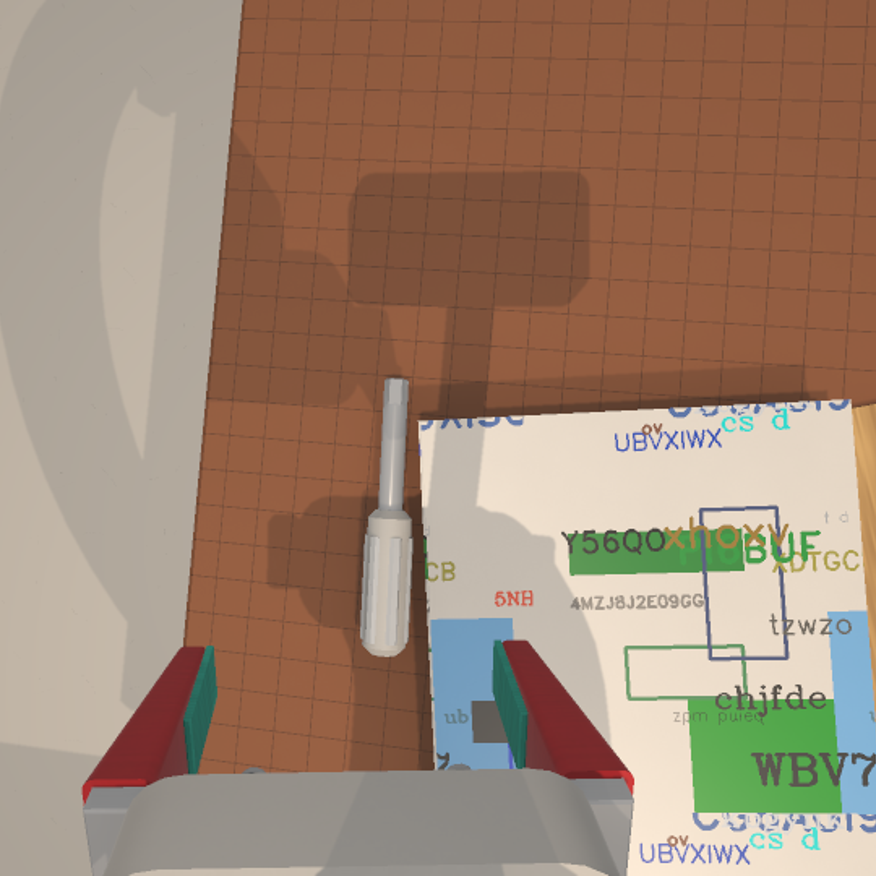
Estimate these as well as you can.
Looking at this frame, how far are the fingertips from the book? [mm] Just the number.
137

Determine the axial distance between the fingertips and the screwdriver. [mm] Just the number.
98

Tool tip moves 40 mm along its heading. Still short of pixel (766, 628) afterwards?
yes

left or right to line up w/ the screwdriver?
right

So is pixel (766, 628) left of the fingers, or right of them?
right

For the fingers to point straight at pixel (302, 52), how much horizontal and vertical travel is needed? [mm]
left by 20, up by 170

